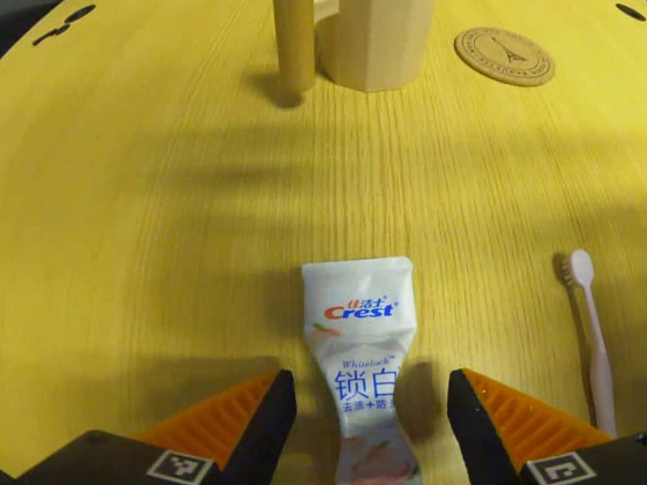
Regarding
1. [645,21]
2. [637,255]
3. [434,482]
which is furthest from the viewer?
[645,21]

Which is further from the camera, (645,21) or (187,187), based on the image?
(645,21)

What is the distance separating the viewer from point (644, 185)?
191 mm

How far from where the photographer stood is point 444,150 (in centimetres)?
21.3

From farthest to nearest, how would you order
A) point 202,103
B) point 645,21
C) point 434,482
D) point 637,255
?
1. point 645,21
2. point 202,103
3. point 637,255
4. point 434,482

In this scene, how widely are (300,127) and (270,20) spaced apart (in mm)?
163

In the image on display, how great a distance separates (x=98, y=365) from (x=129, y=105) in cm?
21.7

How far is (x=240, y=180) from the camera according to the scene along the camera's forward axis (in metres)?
0.21

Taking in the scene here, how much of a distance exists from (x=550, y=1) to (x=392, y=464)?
53.6cm

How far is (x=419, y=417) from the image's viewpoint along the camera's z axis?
6.15 inches

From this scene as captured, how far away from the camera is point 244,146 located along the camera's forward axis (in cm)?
22.4

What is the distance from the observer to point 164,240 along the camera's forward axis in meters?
0.20

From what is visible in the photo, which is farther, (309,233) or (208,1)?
(208,1)

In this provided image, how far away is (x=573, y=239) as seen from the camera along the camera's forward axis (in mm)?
183

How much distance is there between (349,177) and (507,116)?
128 millimetres

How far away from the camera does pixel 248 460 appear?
91 millimetres

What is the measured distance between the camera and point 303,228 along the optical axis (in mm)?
199

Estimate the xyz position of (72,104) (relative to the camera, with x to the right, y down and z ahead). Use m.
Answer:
(-0.240, -0.135, 0.262)

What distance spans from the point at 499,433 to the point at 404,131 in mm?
198

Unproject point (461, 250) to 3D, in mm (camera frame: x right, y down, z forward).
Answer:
(73, 5, 188)

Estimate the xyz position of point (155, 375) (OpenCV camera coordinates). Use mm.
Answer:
(-91, 81, 171)

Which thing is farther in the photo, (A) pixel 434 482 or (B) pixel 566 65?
(B) pixel 566 65

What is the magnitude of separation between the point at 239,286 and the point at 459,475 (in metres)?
0.16
